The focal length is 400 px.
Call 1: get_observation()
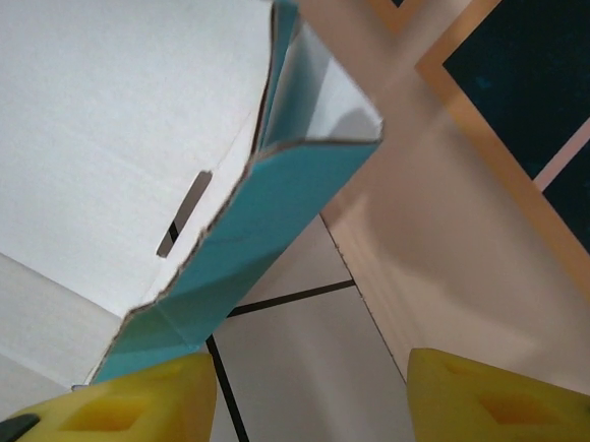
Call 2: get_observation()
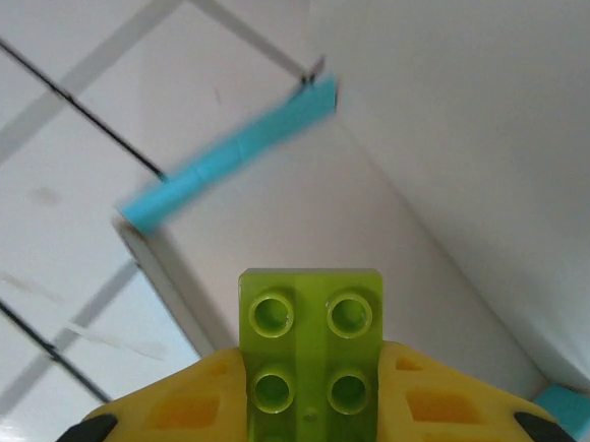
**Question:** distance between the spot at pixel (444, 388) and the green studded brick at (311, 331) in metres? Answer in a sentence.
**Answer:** The spot at pixel (444, 388) and the green studded brick at (311, 331) sit about 0.03 m from each other.

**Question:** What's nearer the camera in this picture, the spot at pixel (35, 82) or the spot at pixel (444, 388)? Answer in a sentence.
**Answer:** In the depth comparison of the spot at pixel (35, 82) and the spot at pixel (444, 388), the closer one is the spot at pixel (444, 388).

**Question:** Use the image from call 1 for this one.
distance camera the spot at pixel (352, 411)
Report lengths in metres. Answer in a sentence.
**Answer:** As far as I can tell, the spot at pixel (352, 411) is 0.19 m from the camera.

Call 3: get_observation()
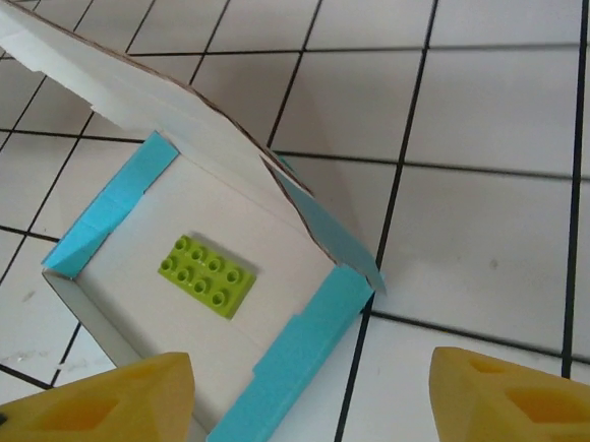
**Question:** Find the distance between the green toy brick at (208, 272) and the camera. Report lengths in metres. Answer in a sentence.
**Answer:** The green toy brick at (208, 272) is at a depth of 0.26 m.

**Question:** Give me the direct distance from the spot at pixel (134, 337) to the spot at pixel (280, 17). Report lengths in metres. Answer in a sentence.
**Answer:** The Euclidean distance from the spot at pixel (134, 337) to the spot at pixel (280, 17) measures 0.29 m.

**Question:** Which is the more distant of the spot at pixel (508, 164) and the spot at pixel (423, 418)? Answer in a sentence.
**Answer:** In terms of distance to the camera, between the spot at pixel (508, 164) and the spot at pixel (423, 418) the larger belongs to the spot at pixel (508, 164).

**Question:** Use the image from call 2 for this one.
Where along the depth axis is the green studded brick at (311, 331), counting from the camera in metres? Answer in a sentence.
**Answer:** In camera coordinates, the green studded brick at (311, 331) has a depth of 0.08 m.

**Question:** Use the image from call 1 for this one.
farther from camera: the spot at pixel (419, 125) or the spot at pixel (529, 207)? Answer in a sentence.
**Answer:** Between the spot at pixel (419, 125) and the spot at pixel (529, 207), the one lying at greater depth is the spot at pixel (419, 125).

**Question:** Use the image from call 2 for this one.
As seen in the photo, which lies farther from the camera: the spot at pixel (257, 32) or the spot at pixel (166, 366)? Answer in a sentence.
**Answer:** Looking at the spot at pixel (257, 32) and the spot at pixel (166, 366), the one further back is the spot at pixel (257, 32).

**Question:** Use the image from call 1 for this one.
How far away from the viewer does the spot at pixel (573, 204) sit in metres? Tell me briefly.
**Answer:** The depth of the spot at pixel (573, 204) is 0.15 m.

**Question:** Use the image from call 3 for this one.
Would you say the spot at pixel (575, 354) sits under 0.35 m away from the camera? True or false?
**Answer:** true

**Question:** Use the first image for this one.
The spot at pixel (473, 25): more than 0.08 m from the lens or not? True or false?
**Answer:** true

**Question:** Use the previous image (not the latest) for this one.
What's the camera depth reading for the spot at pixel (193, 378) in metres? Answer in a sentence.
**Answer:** In camera coordinates, the spot at pixel (193, 378) has a depth of 0.08 m.

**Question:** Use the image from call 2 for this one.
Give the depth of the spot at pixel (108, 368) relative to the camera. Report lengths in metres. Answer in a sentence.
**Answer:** The spot at pixel (108, 368) is at a depth of 0.19 m.

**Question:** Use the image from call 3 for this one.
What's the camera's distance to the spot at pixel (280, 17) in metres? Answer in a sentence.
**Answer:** Relative to the camera, the spot at pixel (280, 17) sits at a depth of 0.36 m.

